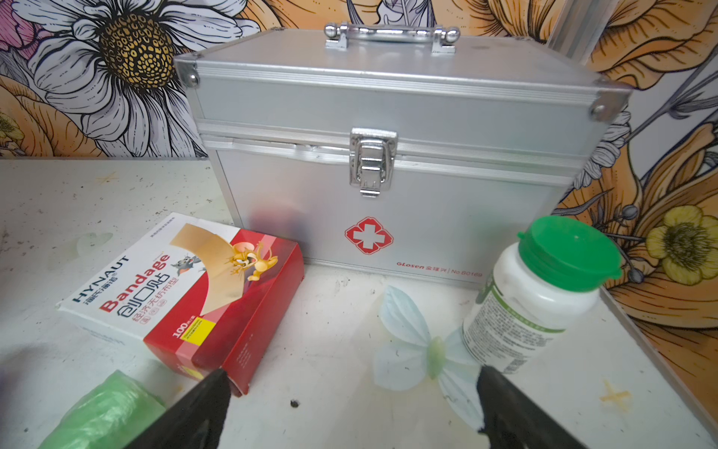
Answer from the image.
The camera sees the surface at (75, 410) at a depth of 14.0 centimeters.
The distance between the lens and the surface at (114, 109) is 38.5 centimeters.
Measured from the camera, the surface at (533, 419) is 6.8 centimeters away.
